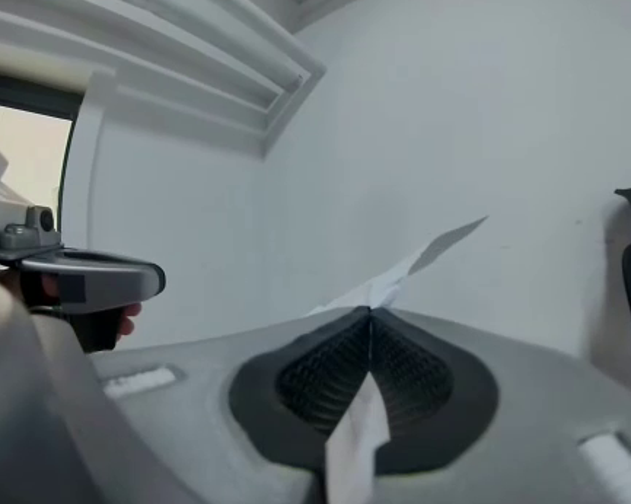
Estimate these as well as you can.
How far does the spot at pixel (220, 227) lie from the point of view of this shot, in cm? Around 126.7 centimeters.
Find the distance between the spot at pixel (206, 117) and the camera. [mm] Close to 1134 millimeters.
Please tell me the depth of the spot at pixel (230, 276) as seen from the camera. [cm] The camera is 131.7 centimeters from the spot at pixel (230, 276).
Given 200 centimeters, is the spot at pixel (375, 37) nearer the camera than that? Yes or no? Yes
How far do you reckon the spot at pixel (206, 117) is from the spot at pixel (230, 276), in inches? Close to 37.1 inches.
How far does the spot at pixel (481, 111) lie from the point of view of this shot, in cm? Depth: 57.6 centimeters.
